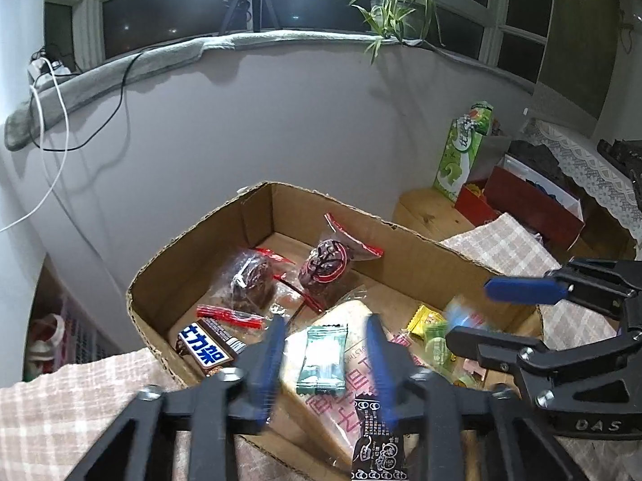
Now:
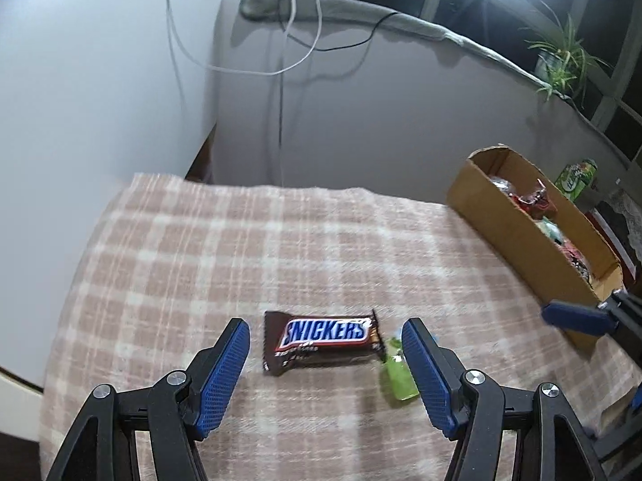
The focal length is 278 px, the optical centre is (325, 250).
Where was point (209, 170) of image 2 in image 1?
[64, 295]
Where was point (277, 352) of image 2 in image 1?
out of view
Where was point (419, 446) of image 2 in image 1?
out of view
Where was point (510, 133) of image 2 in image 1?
[355, 118]
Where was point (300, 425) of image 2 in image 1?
out of view
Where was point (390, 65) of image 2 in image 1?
[158, 118]
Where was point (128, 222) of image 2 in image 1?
out of view
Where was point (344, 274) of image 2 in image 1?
[64, 477]
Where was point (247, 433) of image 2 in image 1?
out of view
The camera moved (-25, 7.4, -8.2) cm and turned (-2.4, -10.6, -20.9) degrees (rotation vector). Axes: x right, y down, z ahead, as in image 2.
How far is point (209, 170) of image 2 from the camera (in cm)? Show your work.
Match in image 1: (64, 295)
Lens distortion: too large to triangulate
Depth by eye ≈ 64.1 cm
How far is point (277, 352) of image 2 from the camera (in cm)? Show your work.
Match in image 1: out of view, so can't triangulate
Depth by eye ≈ 15.2 cm
